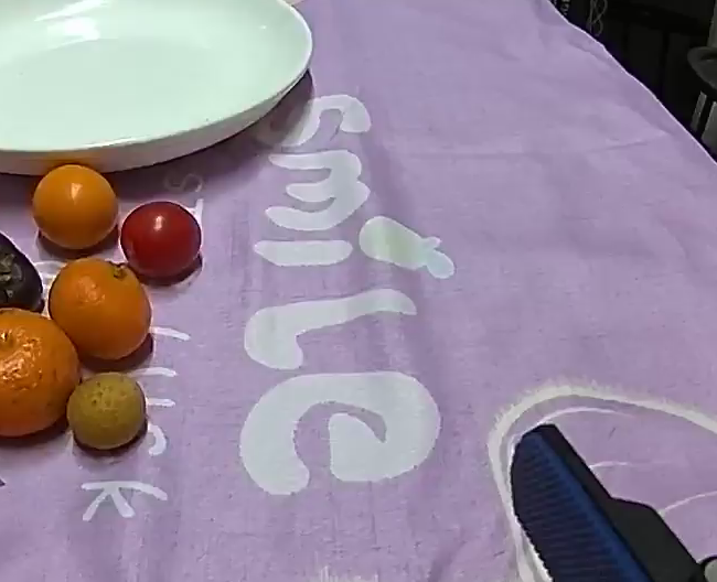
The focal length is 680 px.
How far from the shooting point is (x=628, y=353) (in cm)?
25.5

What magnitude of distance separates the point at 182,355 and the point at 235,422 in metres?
0.037

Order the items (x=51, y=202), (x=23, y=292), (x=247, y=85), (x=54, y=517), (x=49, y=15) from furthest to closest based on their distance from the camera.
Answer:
1. (x=49, y=15)
2. (x=247, y=85)
3. (x=51, y=202)
4. (x=23, y=292)
5. (x=54, y=517)

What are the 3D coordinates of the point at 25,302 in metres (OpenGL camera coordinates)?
(-0.124, -0.006, -0.233)

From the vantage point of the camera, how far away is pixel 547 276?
0.932ft

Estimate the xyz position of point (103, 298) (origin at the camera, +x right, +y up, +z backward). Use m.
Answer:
(-0.086, -0.003, -0.218)

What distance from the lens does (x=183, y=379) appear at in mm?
231

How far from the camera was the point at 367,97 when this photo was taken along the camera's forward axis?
0.383m

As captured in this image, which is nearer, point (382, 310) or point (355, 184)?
point (382, 310)

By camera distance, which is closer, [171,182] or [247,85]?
[171,182]

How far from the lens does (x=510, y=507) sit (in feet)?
0.657

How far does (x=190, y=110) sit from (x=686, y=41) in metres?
1.519

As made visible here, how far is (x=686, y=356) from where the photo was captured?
0.254 m

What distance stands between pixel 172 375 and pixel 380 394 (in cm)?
7.3

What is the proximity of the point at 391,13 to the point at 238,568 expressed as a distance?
1.371 ft

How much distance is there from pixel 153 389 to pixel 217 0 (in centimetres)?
31.1

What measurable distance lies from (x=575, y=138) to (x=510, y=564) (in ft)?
0.850

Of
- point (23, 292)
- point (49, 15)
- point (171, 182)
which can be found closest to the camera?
point (23, 292)

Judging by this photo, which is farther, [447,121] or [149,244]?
[447,121]

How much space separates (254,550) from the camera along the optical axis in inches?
7.20

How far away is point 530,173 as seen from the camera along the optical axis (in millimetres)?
341

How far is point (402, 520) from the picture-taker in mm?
195

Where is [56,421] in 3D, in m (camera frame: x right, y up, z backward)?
(-0.096, -0.044, -0.201)
